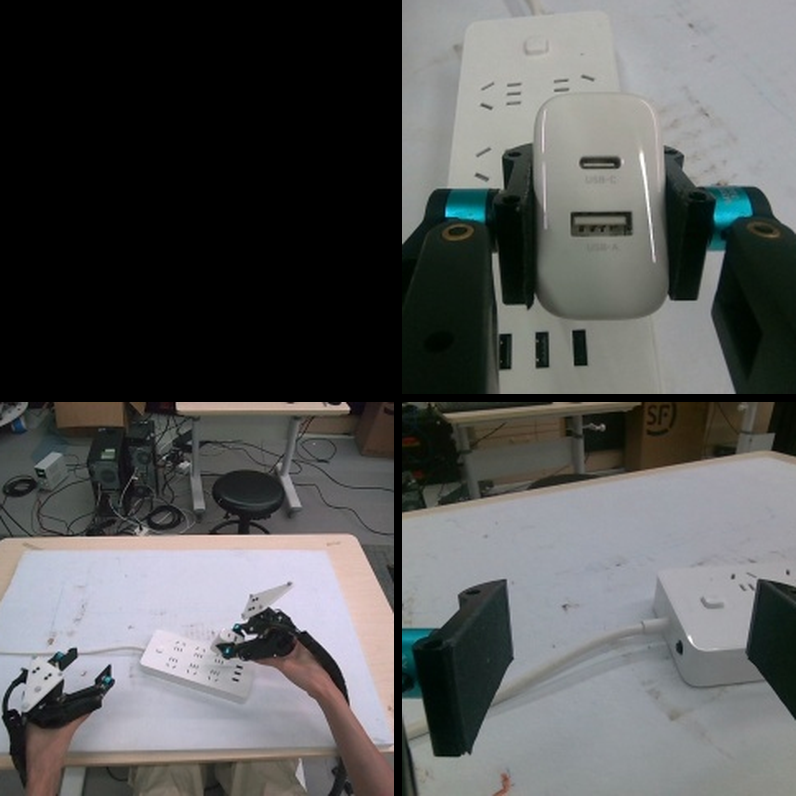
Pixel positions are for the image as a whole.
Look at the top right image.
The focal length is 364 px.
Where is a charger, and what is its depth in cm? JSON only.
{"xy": [599, 244], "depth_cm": 9.3}
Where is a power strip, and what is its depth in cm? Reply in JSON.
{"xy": [541, 69], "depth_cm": 19.8}
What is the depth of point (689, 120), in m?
0.212
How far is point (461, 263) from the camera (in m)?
0.066
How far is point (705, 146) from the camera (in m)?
0.204
